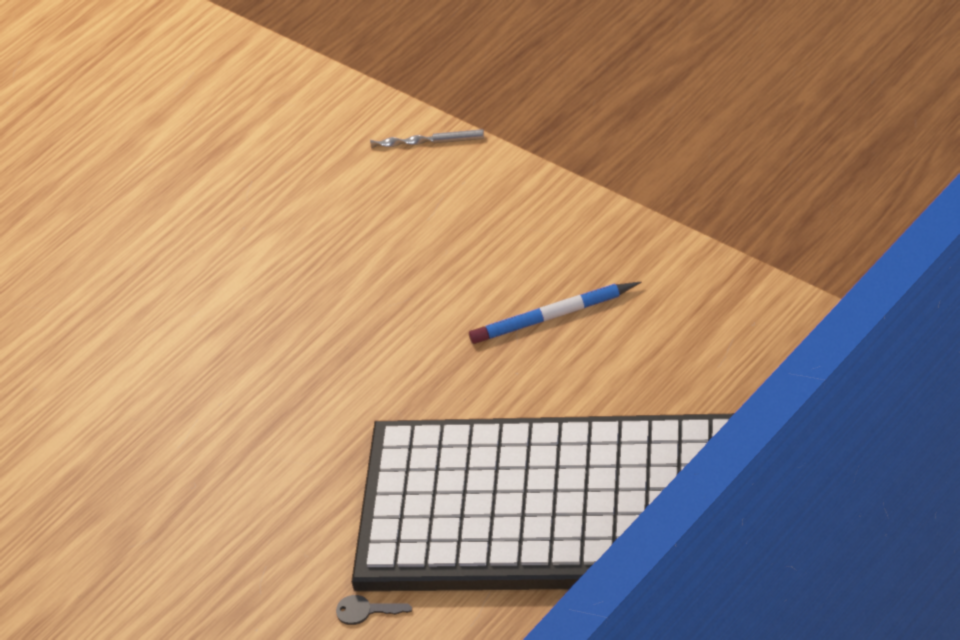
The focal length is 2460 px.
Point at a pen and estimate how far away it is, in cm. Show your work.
Position in the image: (549, 312)
Endpoints: (470, 337), (641, 282)
Size in the image = sqrt((641 - 470)**2 + (337 - 282)**2) = 180 px
Actual size ~ 12.2 cm
Depth = focal length * actual size / size in the image = 2460 * 12.2 / 180 = 166.7 cm
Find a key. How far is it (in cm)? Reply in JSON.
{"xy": [364, 609], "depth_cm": 149.6}
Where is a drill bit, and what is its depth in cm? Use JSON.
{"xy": [432, 138], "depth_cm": 178.0}
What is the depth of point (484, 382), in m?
1.62
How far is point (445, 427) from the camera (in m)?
1.57
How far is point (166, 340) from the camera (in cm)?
168.0
